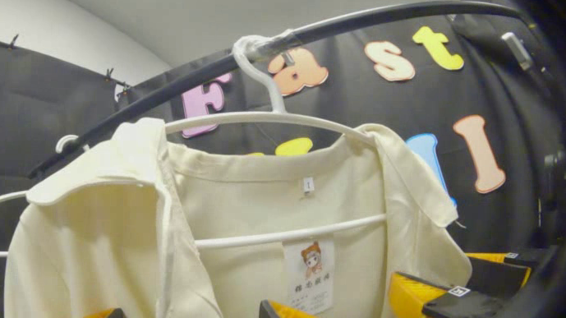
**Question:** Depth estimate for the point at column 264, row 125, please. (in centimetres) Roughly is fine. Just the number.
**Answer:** 93

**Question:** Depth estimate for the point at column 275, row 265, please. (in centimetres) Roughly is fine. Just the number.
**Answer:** 18

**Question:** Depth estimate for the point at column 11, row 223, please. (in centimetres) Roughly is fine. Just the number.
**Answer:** 44

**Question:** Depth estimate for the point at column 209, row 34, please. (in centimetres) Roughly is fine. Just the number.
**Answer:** 239

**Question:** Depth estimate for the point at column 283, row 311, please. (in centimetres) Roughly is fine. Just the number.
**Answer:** 13

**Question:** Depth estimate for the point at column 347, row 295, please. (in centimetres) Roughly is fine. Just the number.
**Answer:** 20

